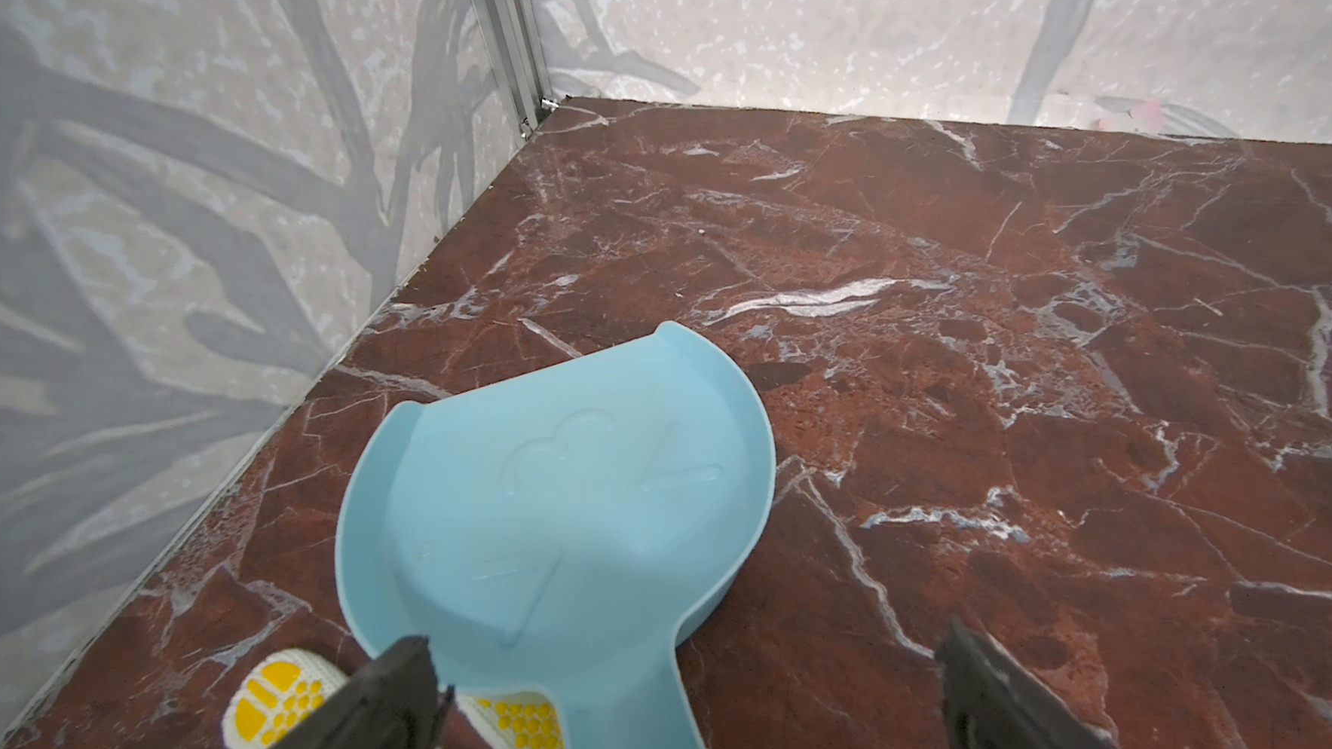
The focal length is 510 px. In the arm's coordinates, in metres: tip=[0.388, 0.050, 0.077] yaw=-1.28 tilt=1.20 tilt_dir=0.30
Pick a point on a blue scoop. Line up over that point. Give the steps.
Blue scoop: at (555, 506)
Where the gripper would land: (695, 706)
Error right in the picture: about -0.051 m
Error up in the picture: about 0.064 m
Picture right, in the arm's axes = (cos(yaw), sin(yaw)) = (cos(-1.28), sin(-1.28)) = (0.287, -0.958)
Picture up, in the arm's axes = (-sin(yaw), cos(yaw)) = (0.958, 0.287)
Move = error right * picture right + error up * picture up = -0.051 * (0.287, -0.958) + 0.064 * (0.958, 0.287) = (0.047, 0.067) m
Goal = tip + move = (0.388, 0.050) + (0.047, 0.067) = (0.435, 0.117) m
Distance to move = sqrt(0.047^2 + 0.067^2) = 0.082 m
Already lined up (within 0.02 m)? 0.082 >= 0.02, so no
